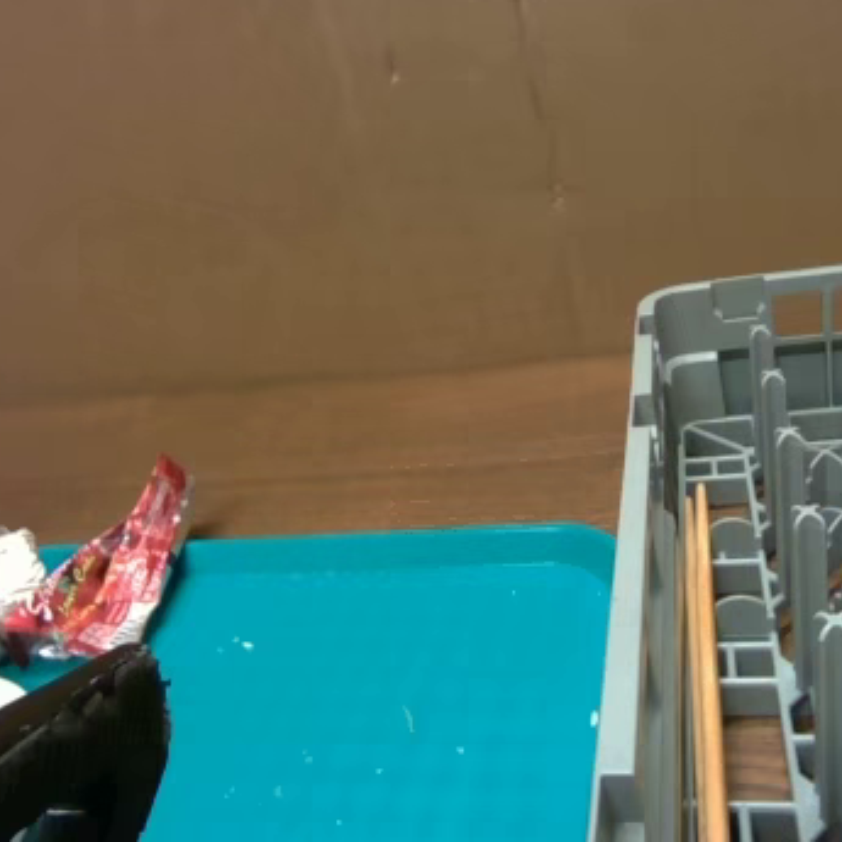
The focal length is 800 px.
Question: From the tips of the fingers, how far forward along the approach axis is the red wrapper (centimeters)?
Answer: I'd say 26.6 cm.

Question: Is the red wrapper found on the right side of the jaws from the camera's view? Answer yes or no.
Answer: no

